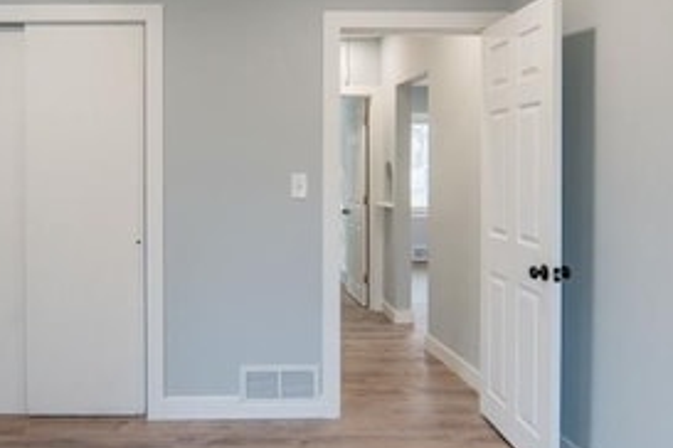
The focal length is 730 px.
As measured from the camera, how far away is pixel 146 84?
11.7 feet

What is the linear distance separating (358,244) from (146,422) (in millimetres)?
4073

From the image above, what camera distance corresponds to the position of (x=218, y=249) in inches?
144

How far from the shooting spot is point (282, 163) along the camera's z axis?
3679mm

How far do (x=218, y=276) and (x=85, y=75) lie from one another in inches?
48.3

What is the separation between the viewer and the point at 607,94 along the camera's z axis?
2932 mm

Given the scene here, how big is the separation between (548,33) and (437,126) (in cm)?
225

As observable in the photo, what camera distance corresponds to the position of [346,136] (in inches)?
313

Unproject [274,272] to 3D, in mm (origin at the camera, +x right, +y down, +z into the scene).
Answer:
(-330, 242, 3704)

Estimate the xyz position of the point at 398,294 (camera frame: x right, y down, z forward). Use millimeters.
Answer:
(498, 606, 6486)

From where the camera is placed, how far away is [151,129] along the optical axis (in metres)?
3.56

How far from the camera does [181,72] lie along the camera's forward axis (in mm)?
3588

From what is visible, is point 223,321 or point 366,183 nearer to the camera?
point 223,321

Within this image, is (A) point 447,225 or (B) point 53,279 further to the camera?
(A) point 447,225

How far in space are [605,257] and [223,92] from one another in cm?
190

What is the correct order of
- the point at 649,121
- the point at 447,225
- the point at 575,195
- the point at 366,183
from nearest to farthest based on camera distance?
the point at 649,121
the point at 575,195
the point at 447,225
the point at 366,183

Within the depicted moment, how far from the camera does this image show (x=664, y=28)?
2.60m

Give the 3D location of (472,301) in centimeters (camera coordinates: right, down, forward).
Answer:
(78, 46, 451)

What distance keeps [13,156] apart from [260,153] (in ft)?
4.17

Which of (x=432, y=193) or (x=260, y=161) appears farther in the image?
(x=432, y=193)

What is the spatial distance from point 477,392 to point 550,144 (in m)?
1.85

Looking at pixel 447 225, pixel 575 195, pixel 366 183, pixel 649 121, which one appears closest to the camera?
pixel 649 121

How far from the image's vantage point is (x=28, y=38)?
3504 millimetres
